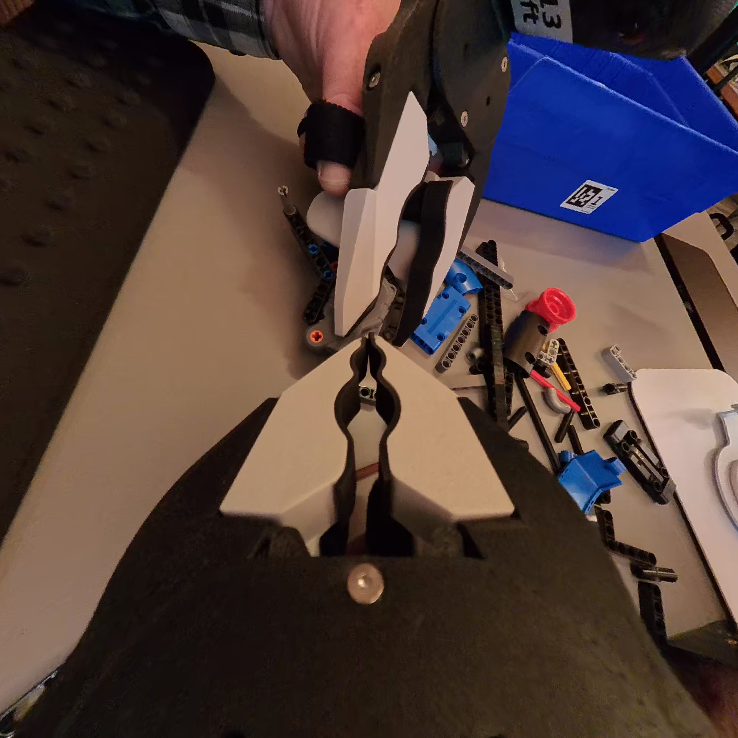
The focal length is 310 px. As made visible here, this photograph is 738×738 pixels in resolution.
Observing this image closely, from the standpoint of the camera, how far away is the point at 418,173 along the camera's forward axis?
141 millimetres

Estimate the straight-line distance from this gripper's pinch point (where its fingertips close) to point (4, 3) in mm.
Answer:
358

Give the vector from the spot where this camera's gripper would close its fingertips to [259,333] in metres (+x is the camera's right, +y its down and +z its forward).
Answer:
(-0.062, -0.005, 0.021)

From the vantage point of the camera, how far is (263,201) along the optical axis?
210mm

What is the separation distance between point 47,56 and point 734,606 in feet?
1.744

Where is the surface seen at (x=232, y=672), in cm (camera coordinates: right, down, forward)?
(-1.8, 4.0, 4.1)

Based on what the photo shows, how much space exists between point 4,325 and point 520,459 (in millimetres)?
188

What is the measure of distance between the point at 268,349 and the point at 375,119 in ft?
0.379

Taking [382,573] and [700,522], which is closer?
[382,573]

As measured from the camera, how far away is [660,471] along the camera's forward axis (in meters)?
0.221

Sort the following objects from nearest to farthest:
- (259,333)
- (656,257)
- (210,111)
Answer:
(259,333) → (210,111) → (656,257)

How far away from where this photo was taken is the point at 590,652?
0.139 feet

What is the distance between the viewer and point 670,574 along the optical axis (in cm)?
18.7

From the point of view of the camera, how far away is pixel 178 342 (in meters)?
0.157

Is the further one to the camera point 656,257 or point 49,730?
point 656,257

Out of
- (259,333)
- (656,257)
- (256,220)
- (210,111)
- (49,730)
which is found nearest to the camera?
(49,730)

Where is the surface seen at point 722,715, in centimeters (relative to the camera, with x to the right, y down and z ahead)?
(17.1, 16.8, 15.0)

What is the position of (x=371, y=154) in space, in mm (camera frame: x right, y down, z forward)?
(1, -84, 122)

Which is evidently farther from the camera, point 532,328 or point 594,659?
point 532,328

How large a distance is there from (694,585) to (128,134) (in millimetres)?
442

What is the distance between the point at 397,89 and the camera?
0.118m

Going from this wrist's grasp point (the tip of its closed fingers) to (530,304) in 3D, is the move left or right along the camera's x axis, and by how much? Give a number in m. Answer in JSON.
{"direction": "right", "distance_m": 0.131}

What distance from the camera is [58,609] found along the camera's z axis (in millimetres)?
109

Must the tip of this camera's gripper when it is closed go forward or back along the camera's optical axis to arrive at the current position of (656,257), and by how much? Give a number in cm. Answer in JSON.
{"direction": "forward", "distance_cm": 21.6}

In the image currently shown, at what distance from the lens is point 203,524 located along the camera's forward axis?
0.061 meters

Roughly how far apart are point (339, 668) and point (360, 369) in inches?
3.61

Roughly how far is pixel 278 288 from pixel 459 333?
122 mm
